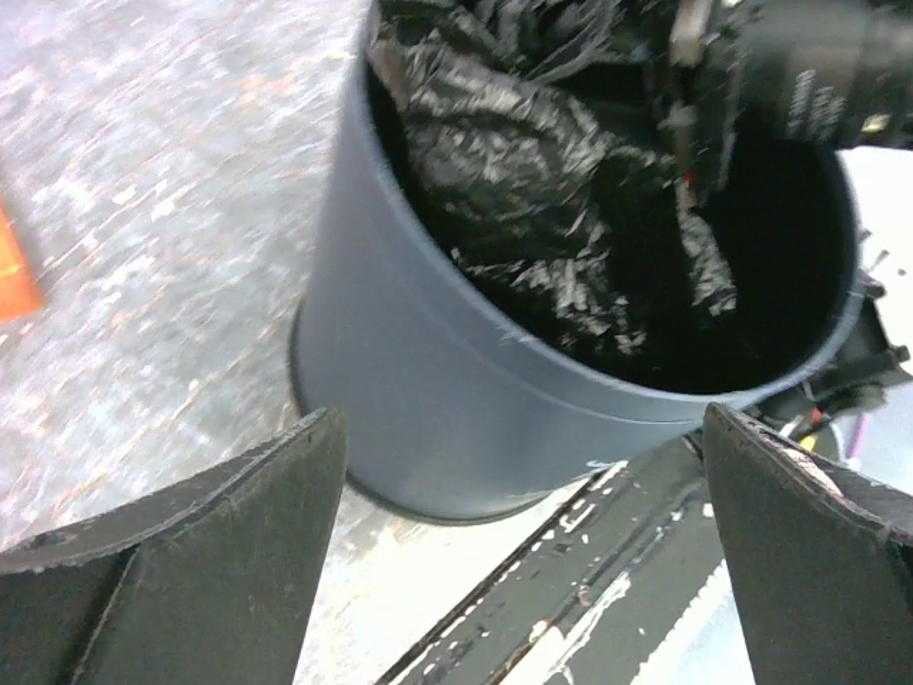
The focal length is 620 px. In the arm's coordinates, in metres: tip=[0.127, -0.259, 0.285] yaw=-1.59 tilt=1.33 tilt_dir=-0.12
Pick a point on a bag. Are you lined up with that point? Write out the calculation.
Bag: at (529, 157)
Going straight down, the gripper lands at: (358, 547)
Gap right in the picture: about 0.004 m
Gap up in the picture: about 0.088 m
Picture right, in the arm's axes = (cos(yaw), sin(yaw)) = (cos(-1.59), sin(-1.59)) = (-0.019, -1.000)
Picture up, in the arm's axes = (-sin(yaw), cos(yaw)) = (1.000, -0.019)
Move = gap right * picture right + gap up * picture up = 0.004 * (-0.019, -1.000) + 0.088 * (1.000, -0.019) = (0.088, -0.006) m
Goal = tip + move = (0.127, -0.259) + (0.088, -0.006) = (0.215, -0.265) m
Distance to move = sqrt(0.088^2 + (-0.006)^2) = 0.088 m
Lined up (within 0.02 m)? 0.088 >= 0.02, so no
